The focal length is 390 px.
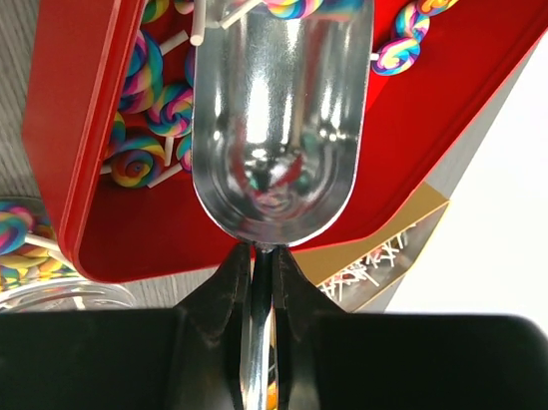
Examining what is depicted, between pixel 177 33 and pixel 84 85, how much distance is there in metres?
0.063

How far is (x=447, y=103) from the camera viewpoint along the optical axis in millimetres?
215

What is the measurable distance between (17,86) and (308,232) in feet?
0.358

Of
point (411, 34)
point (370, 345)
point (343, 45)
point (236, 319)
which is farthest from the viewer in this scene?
point (411, 34)

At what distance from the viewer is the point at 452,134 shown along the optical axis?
21.3 cm

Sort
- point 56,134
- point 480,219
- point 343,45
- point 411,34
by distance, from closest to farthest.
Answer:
point 56,134 → point 343,45 → point 411,34 → point 480,219

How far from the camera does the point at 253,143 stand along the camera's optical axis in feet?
0.461

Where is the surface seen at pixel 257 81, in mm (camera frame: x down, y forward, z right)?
(-43, 137, -6)

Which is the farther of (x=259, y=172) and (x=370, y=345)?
(x=259, y=172)

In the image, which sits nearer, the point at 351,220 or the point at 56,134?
the point at 56,134

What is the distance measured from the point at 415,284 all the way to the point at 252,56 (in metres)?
0.617

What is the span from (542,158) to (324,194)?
0.415m

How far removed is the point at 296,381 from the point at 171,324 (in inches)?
0.99

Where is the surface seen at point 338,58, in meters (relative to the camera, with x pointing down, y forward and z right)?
(-0.051, 0.136, 0.022)

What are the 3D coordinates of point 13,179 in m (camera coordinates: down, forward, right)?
(-0.010, 0.146, -0.099)

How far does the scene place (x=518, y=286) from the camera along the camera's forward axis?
20.44 inches

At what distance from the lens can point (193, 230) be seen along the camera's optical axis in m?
0.174

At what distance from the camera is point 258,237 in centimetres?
13.1

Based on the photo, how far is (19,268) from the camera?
0.145 m

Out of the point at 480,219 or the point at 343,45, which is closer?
the point at 343,45

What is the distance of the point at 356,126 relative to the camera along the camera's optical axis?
14.1 cm

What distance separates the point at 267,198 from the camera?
139mm

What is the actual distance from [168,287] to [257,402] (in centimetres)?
15.2
